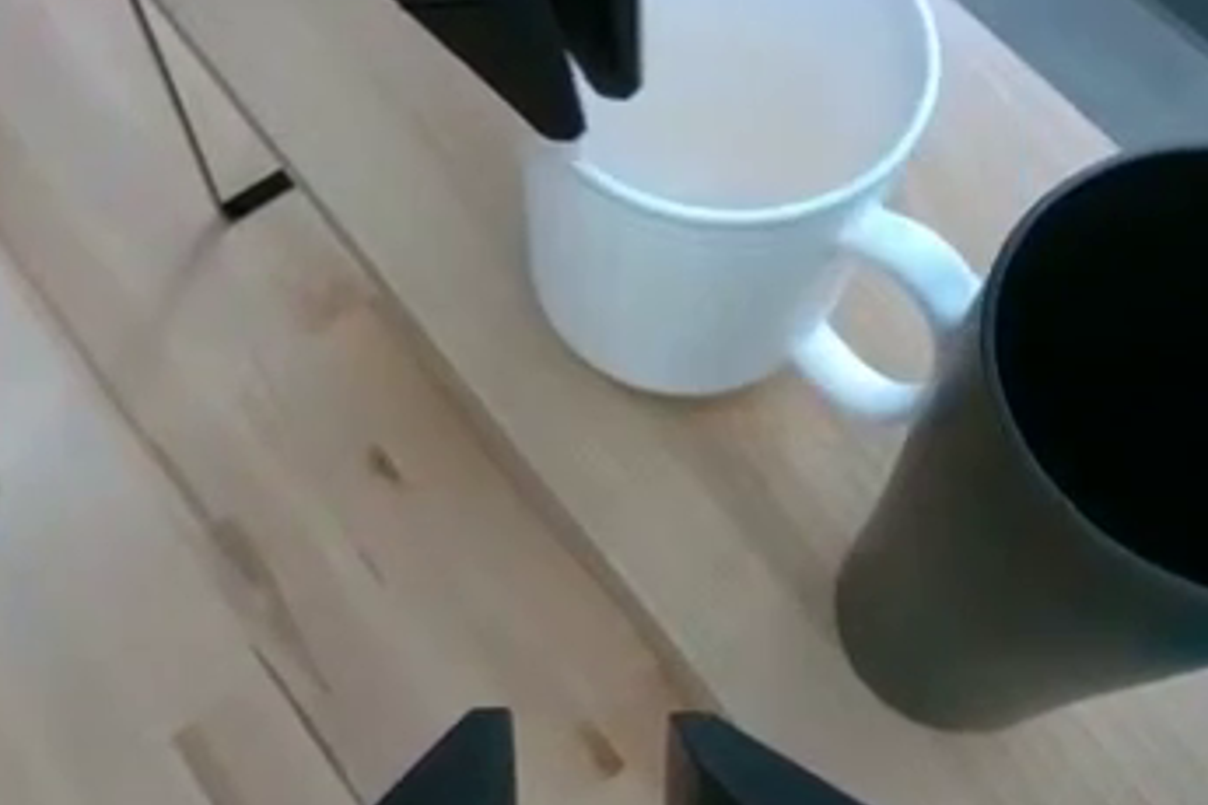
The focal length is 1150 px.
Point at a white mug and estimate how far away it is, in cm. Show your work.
Position in the image: (681, 309)
Edges: (526, 178), (898, 178)
Apparent size = 898 - 526 = 372 px
Physical size ≈ 7.7 cm
Depth = focal length * physical size / apparent size = 1150 * 7.7 / 372 = 23.8 cm
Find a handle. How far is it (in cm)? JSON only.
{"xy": [884, 236], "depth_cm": 23.1}
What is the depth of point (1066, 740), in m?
0.273
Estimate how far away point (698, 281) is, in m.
0.245
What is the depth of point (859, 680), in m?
0.280
